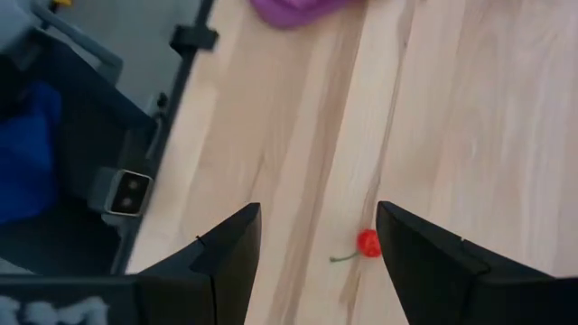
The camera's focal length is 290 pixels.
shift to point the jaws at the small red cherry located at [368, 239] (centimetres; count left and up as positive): [-5, -9]
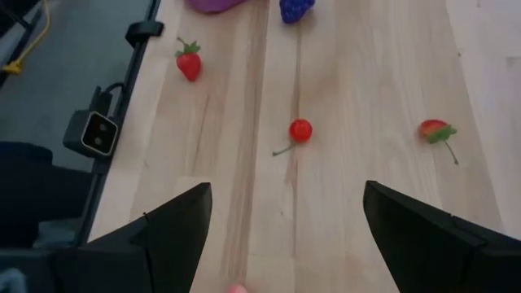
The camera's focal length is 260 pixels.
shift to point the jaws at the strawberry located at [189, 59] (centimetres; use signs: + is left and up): [+10, +4]
